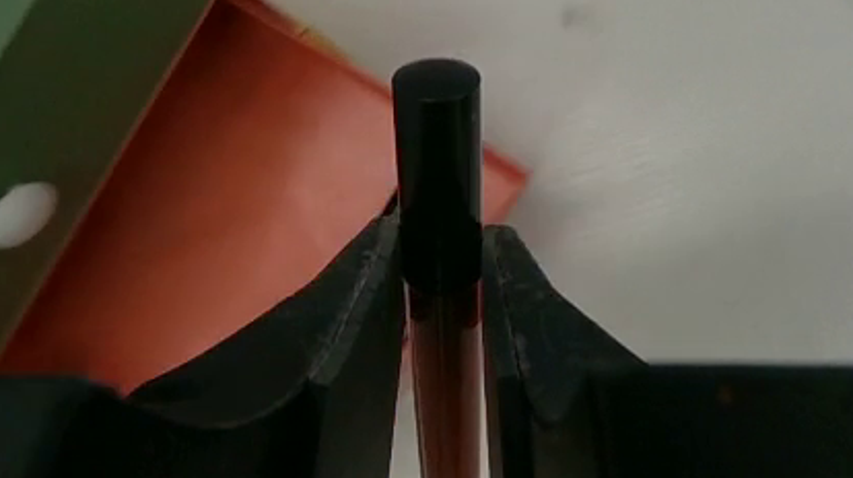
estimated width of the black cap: 1.3 cm
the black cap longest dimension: 3.8 cm
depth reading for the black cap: 11.8 cm
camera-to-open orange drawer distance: 33.8 cm
